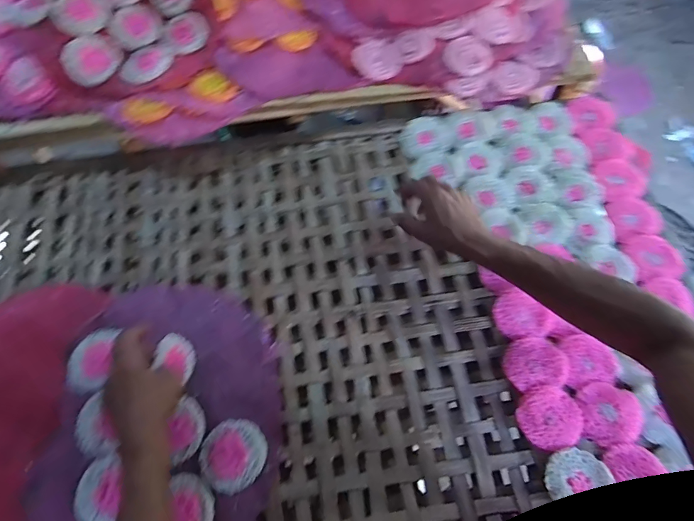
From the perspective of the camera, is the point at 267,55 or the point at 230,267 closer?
the point at 230,267

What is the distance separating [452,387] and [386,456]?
0.413 ft

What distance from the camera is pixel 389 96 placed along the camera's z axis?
67.0cm

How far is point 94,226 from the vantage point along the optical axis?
652 mm

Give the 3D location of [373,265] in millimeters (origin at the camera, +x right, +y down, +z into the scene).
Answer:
(41, 7, 618)

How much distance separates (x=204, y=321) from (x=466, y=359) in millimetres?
375

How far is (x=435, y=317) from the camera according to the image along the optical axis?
22.67 inches

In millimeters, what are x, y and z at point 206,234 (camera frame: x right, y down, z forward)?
(-228, -42, 642)

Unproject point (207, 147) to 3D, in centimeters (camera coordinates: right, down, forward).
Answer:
(-24.0, -19.3, 68.2)

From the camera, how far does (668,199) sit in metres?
1.640

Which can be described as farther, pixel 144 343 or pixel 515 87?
pixel 515 87

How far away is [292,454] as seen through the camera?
1.688ft

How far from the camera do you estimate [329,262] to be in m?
0.615

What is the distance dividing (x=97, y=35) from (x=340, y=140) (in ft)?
1.457

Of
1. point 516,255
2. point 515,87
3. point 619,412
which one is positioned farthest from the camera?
point 515,87

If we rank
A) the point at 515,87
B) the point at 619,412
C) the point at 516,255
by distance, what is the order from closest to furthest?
1. the point at 516,255
2. the point at 619,412
3. the point at 515,87

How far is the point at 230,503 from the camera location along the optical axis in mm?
485

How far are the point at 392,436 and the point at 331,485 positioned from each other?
0.322ft

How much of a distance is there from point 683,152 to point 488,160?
152.2 centimetres

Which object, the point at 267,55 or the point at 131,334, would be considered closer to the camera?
the point at 131,334

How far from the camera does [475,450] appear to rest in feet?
1.676

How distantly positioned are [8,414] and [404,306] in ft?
1.795

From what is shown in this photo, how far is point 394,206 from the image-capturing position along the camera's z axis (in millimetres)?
637
